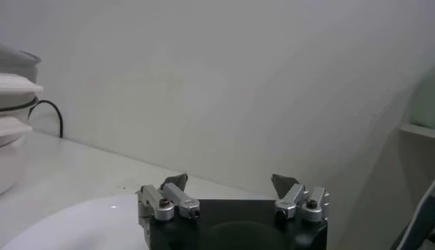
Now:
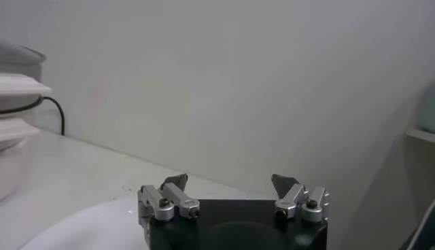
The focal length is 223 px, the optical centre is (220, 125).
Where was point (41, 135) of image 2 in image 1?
[39, 138]
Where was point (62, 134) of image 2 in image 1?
[61, 136]
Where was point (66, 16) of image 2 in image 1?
[64, 22]
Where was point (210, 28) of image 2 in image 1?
[202, 30]
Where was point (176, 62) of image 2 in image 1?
[170, 63]
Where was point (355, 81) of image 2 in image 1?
[347, 77]
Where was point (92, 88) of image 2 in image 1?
[89, 91]
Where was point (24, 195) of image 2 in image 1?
[20, 194]
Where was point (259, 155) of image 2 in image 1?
[254, 154]
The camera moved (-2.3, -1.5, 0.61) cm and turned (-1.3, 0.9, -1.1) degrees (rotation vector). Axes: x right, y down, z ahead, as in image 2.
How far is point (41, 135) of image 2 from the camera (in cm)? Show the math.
Same point in image 1: (39, 138)
Lens distortion: small
With the camera's turn undone = (39, 138) rotated by (1.3, -0.9, 1.1) degrees = (33, 130)
Disparity in x = 33 − 41 = -8 px, too small to triangulate
Depth by eye ≈ 56.0 cm
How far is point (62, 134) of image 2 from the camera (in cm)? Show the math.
Same point in image 1: (61, 136)
Lens distortion: small
With the camera's turn undone = (61, 136) rotated by (1.3, -0.9, 1.1) degrees = (56, 128)
Disparity in x = 56 − 62 = -6 px, too small to triangulate
Depth by eye ≈ 59.6 cm
